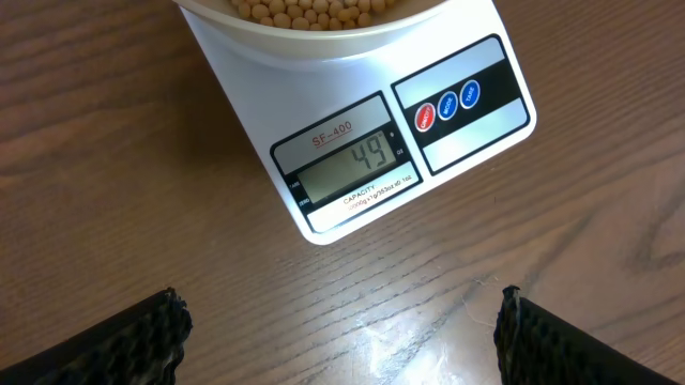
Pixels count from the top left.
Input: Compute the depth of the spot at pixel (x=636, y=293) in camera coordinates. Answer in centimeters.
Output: 23.0 centimeters.
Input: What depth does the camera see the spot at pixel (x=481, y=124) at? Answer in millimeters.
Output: 196 millimeters.
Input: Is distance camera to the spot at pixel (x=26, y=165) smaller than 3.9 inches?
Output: No.
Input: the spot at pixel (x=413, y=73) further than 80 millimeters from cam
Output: Yes.
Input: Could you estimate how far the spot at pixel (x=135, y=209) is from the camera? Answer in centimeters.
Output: 19.3 centimeters.
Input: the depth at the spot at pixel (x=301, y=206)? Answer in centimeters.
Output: 18.7 centimeters.
